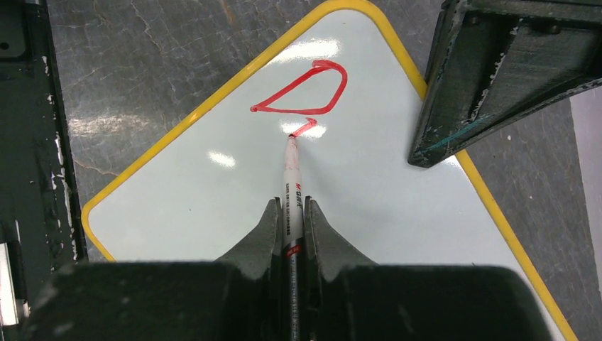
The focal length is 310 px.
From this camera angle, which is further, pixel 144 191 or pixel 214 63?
pixel 214 63

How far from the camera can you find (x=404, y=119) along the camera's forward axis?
0.168 m

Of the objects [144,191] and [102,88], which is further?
[102,88]

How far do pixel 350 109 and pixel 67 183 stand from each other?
0.874ft

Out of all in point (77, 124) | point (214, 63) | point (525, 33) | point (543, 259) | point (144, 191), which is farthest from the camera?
point (543, 259)

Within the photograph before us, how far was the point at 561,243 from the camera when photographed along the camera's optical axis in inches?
18.86

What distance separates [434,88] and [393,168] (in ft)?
0.167

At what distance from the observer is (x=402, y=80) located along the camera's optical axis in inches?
6.38

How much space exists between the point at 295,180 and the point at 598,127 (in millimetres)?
615

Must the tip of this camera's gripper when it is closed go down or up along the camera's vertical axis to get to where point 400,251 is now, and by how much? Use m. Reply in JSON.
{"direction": "down", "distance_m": 0.033}

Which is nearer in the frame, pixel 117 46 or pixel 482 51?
pixel 482 51

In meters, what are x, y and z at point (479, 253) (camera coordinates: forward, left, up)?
(0.182, -0.107, -0.049)

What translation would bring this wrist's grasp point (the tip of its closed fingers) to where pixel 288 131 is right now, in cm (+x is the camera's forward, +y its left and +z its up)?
(3.7, 0.5, 4.1)

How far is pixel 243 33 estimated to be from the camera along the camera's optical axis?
335 mm

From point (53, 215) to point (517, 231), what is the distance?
57.3 centimetres

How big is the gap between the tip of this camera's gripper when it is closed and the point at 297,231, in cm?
4.9

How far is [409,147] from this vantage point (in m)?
0.172

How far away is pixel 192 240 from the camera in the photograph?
0.757 ft

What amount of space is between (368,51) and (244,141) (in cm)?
9.0

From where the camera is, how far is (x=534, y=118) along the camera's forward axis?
18.62 inches

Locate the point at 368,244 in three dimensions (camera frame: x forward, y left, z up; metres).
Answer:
(0.196, -0.044, -0.046)

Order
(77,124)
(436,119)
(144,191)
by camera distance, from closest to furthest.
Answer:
(436,119), (144,191), (77,124)

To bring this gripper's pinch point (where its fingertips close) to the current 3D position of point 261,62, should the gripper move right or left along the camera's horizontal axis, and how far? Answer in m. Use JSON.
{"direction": "left", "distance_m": 0.020}

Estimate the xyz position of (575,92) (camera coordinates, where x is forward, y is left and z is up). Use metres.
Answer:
(0.130, -0.118, 0.034)

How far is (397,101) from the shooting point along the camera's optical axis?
0.545 ft

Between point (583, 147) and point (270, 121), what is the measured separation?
1.917ft

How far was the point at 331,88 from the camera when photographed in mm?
173
